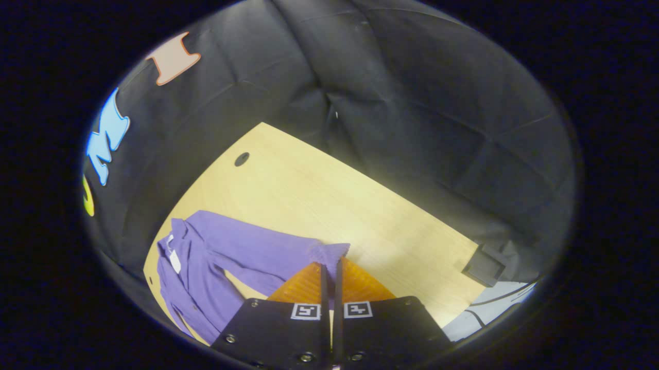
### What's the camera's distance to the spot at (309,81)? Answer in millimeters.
437

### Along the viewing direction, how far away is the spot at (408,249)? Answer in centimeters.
19

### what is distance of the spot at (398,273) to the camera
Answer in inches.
7

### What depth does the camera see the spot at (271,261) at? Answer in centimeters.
24

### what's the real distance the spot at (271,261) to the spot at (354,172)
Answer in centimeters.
21

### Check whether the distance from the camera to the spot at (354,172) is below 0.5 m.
Yes.

